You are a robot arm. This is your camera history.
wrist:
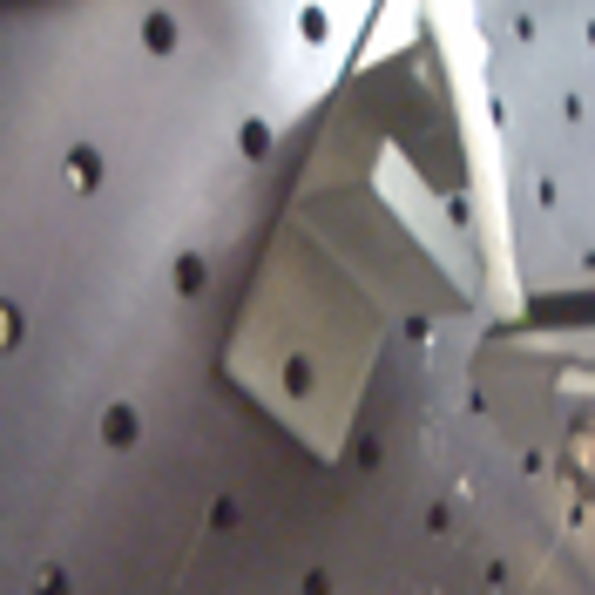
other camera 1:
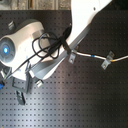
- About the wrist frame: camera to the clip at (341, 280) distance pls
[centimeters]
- 14.8 cm.
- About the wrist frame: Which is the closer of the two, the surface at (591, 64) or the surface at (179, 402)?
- The surface at (179, 402).
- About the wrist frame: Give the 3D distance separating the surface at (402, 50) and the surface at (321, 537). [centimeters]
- 7.7 cm.
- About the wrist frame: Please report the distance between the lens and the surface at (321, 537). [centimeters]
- 14.8 cm.
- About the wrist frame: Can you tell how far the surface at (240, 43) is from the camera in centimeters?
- 14.0 cm.
